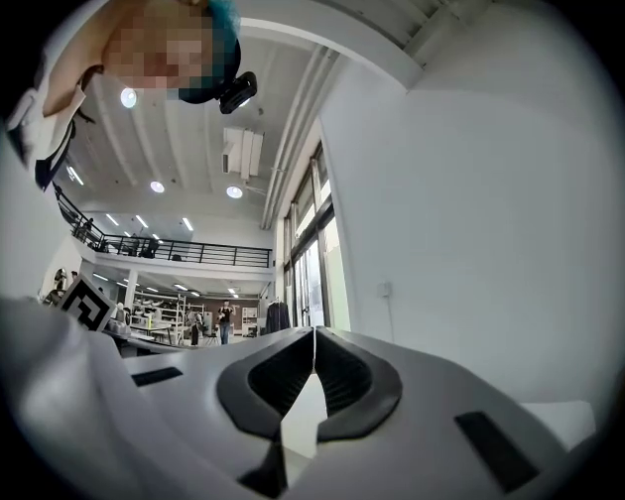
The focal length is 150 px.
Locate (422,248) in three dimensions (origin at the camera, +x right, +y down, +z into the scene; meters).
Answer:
(0.535, -0.009, 0.632)

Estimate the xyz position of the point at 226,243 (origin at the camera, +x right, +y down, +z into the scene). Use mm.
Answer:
(-3113, -241, 5002)

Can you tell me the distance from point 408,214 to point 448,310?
0.513m

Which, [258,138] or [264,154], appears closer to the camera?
[258,138]

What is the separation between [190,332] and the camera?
387.7cm

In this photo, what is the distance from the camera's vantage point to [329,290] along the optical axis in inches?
81.75

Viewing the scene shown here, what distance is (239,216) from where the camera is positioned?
5.428 meters

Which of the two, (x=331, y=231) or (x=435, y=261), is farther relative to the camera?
(x=331, y=231)

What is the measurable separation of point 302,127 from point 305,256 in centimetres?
275.5

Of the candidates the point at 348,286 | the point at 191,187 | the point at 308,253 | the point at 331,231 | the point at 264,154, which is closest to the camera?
the point at 348,286

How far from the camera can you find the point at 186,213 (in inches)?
180.09

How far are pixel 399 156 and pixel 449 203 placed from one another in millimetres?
472

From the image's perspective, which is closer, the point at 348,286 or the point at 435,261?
the point at 435,261

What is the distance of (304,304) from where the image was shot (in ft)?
9.257

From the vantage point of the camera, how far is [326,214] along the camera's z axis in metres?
2.258

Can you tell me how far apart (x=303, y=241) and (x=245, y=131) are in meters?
3.165

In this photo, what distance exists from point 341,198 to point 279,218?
403.7cm

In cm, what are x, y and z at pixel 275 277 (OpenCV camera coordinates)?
(-113.2, 82.9, 442.6)

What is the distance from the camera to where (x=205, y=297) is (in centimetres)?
498.8

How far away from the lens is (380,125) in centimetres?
91.1

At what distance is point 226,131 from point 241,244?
3660mm

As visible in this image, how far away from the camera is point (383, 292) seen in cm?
80.8

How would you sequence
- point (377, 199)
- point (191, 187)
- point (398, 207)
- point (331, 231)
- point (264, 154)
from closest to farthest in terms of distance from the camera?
1. point (398, 207)
2. point (377, 199)
3. point (331, 231)
4. point (264, 154)
5. point (191, 187)
